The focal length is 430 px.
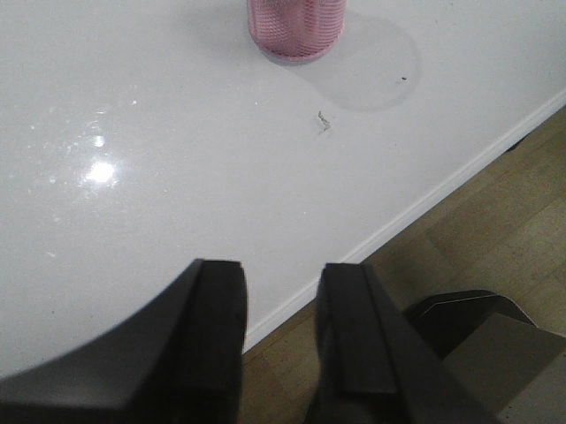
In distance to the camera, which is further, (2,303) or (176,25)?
(176,25)

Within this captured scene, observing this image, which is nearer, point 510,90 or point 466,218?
point 510,90

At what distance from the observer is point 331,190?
1.056ft

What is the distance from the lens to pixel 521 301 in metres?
1.05

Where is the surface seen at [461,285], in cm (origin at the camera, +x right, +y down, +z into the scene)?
(43.3, 22.8, 106.5)

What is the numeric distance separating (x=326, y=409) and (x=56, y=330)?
0.27 m

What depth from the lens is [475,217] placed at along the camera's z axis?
1123 mm

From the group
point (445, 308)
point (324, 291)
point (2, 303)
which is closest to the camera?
point (324, 291)

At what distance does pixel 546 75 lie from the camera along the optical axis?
1.158 ft

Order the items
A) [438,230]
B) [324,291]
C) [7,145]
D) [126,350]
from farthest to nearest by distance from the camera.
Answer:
1. [438,230]
2. [7,145]
3. [324,291]
4. [126,350]

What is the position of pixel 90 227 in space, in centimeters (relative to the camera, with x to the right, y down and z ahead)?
(-13.9, 2.5, 31.4)

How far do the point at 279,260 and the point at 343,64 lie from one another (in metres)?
0.17

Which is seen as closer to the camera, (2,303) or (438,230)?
(2,303)

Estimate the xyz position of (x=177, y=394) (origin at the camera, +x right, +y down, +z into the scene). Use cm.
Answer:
(-1.8, 3.5, 7.5)

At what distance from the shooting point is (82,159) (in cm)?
33.2

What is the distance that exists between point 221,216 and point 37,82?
192 millimetres

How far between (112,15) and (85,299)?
0.787ft

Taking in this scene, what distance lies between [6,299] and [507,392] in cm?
69.8

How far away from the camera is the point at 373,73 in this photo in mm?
356

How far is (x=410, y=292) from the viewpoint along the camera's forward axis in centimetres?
106.0

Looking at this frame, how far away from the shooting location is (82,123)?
342 mm

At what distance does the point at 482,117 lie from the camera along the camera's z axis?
1.118ft

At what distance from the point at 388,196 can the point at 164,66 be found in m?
0.21
